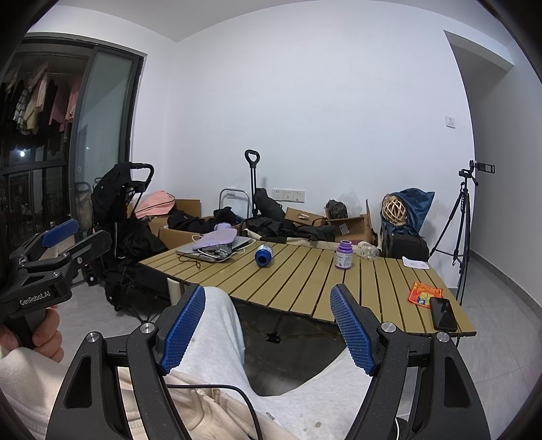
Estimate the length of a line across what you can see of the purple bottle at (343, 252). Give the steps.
True size: about 10.6 cm
Opposite edges: (342, 269), (345, 240)
Apparent size = sqrt((345 - 342)^2 + (269 - 240)^2) = 29 px
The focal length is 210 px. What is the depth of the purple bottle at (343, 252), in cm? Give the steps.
Depth = focal length * true size / apparent size = 210 * 10.6 / 29 = 76.8 cm
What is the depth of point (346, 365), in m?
0.292
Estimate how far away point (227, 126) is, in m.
1.603
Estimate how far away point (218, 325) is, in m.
0.387
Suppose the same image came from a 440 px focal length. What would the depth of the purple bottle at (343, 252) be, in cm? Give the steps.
Depth = focal length * true size / apparent size = 440 * 10.6 / 29 = 160.8 cm
